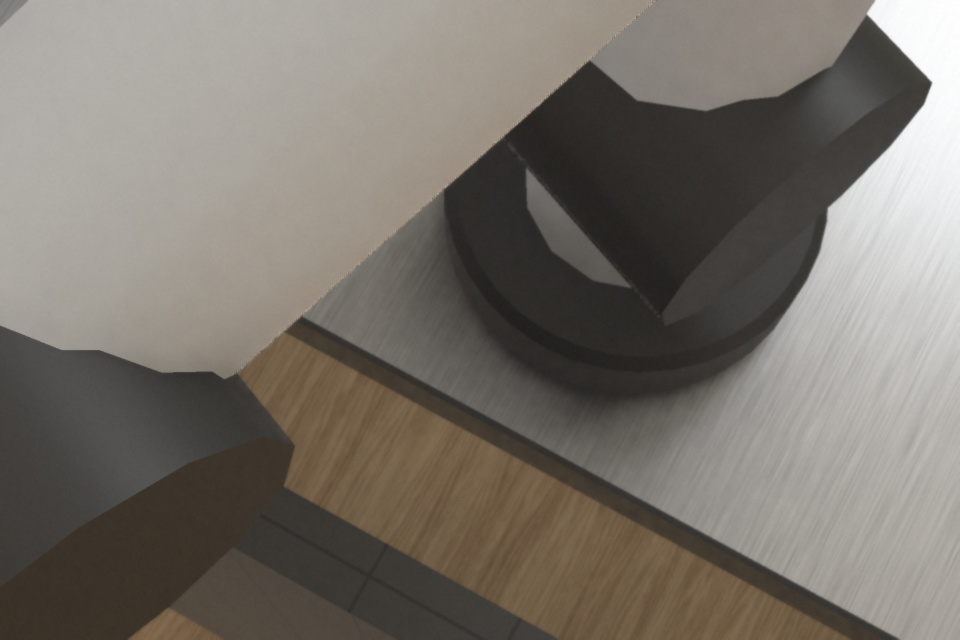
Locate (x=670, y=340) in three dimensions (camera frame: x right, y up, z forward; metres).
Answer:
(0.060, -0.006, 0.531)

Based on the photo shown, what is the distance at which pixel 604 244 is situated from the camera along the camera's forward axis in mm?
448

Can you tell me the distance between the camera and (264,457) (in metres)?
0.30

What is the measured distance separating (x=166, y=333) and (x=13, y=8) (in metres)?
0.35

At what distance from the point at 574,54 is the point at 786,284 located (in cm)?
26.8

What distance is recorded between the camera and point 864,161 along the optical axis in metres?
0.47

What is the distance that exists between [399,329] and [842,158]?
0.18m

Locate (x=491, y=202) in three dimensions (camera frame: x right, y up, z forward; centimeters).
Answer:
(0.4, 3.8, 54.3)

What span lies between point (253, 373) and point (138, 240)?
3.284 feet

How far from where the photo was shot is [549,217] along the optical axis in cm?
51.9

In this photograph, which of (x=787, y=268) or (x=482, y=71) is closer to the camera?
(x=482, y=71)

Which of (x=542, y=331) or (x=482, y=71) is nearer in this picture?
(x=482, y=71)

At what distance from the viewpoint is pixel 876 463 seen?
556 mm

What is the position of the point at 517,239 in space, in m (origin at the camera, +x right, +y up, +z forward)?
(0.012, 0.026, 0.539)

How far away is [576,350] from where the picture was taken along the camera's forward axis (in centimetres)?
53.1

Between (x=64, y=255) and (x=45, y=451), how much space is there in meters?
0.03

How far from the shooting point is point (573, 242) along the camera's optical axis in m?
0.52

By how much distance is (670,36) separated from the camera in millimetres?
395

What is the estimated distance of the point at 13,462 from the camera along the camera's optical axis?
0.26 m

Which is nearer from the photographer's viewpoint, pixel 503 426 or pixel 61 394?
pixel 61 394

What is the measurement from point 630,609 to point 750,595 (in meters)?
0.09
